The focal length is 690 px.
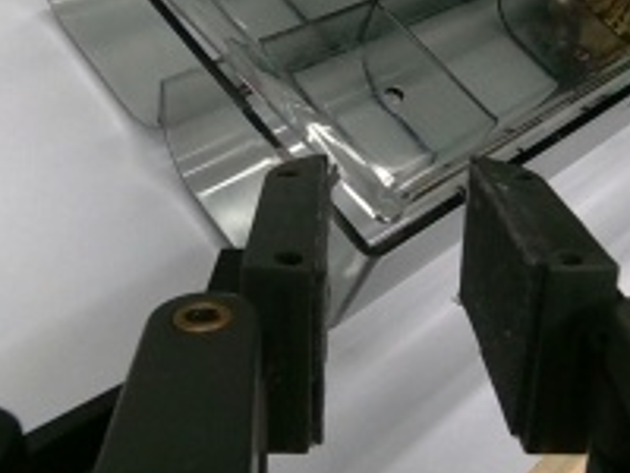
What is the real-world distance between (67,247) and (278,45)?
0.066 m

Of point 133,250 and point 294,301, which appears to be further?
point 133,250

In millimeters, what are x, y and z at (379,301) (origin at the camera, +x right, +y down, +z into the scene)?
(15, 15, 159)

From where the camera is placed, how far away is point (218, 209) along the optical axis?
0.158m

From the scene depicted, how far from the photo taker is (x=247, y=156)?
132mm

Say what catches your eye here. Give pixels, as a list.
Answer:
- smoky clear plastic compartment box (159, 29)

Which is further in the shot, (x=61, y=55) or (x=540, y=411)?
(x=61, y=55)

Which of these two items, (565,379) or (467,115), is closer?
(565,379)

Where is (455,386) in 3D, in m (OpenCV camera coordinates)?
(0.031, 0.033, 0.152)

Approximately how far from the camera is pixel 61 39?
17.9 centimetres

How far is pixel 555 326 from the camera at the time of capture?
0.065 meters

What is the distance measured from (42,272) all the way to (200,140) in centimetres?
4.3

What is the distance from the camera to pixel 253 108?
112mm

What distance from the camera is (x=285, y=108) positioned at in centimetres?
11.2

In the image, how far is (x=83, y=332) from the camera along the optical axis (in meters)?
0.142

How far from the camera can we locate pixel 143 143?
0.168 metres

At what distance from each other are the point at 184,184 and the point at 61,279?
3.5cm
